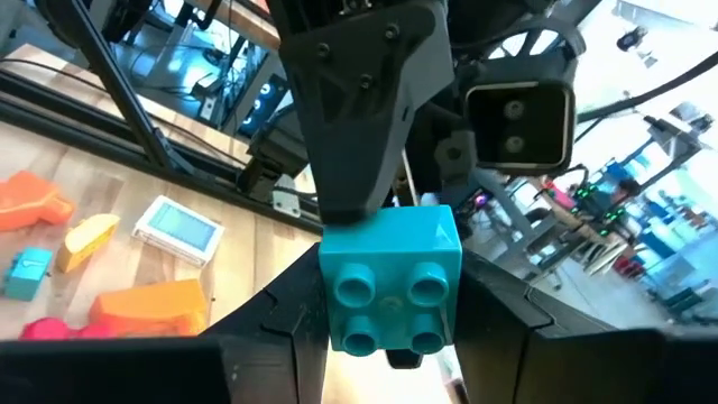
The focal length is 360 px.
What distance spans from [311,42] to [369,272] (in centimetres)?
8.5

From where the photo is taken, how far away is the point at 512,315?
66 millimetres

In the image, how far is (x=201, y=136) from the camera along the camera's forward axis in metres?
0.64

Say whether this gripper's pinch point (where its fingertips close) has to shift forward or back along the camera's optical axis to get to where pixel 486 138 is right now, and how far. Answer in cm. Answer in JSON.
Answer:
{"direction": "forward", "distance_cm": 7.4}

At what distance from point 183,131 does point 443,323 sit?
2.074ft

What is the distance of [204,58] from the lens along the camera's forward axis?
243.6 centimetres

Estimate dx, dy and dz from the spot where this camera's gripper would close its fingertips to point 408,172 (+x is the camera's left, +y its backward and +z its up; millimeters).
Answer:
(-13, -62, 32)

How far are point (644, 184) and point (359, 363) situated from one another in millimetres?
4864

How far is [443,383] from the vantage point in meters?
0.59

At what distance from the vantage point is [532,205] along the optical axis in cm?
329.7

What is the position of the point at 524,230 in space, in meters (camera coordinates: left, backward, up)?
(-1.494, -3.262, -0.271)

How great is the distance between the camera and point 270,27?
137.4cm

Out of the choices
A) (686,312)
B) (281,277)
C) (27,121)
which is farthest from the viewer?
(686,312)

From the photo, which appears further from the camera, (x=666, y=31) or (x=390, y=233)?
(x=666, y=31)

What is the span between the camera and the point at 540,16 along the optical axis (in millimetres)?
192

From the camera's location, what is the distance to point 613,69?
14.001ft

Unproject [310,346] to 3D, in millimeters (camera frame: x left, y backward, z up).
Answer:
(9, -68, -27)

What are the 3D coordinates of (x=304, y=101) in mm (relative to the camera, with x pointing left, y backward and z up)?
(18, -121, 33)

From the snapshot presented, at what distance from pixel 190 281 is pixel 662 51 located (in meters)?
5.38

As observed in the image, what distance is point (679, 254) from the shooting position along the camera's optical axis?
406.0 centimetres

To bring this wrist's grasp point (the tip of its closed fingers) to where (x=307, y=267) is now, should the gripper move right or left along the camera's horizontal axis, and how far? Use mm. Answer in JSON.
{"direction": "left", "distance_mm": 22}

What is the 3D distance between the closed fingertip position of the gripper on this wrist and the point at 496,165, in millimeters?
106

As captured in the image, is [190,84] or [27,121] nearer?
[27,121]

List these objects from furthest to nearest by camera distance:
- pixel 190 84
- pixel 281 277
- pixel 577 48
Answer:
pixel 190 84, pixel 577 48, pixel 281 277

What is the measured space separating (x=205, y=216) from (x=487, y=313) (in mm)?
510

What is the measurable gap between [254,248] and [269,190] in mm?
100

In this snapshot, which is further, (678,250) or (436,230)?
(678,250)
